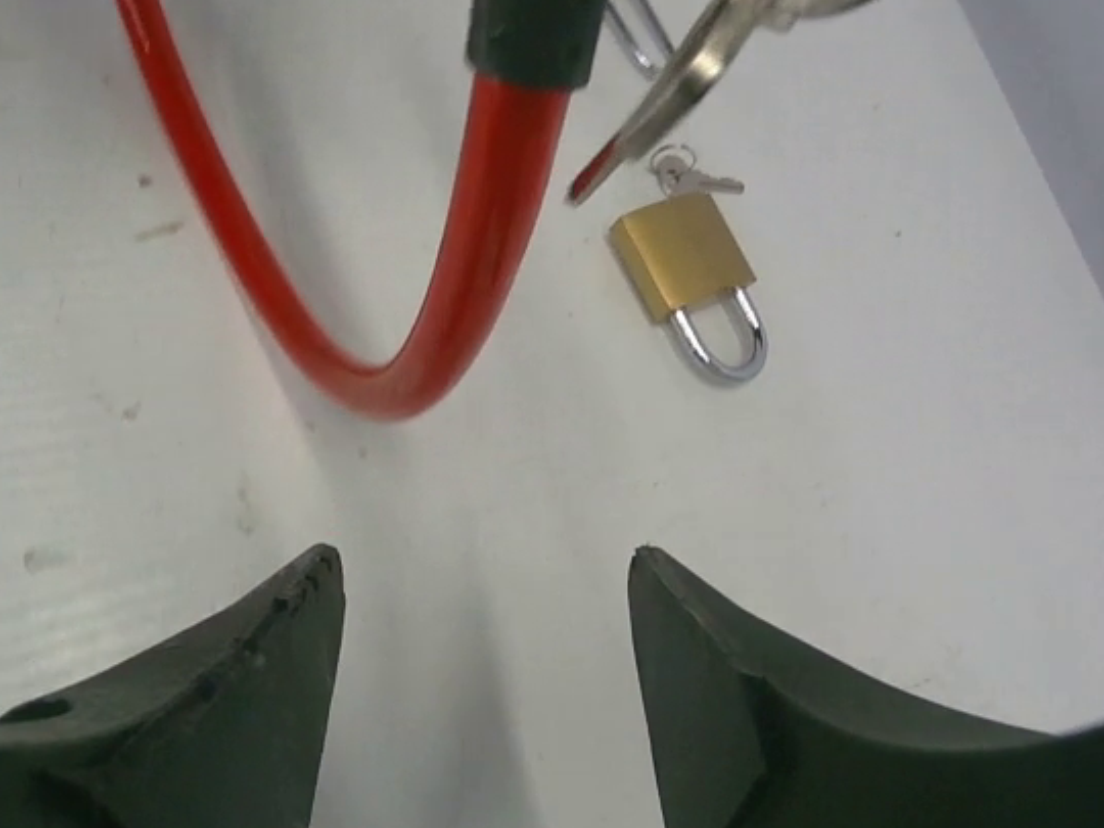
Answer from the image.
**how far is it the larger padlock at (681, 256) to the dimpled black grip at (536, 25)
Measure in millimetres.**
From the larger padlock at (681, 256) to the dimpled black grip at (536, 25) it is 207 millimetres.

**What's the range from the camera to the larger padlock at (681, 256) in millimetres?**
The camera sees the larger padlock at (681, 256) at a depth of 286 millimetres.

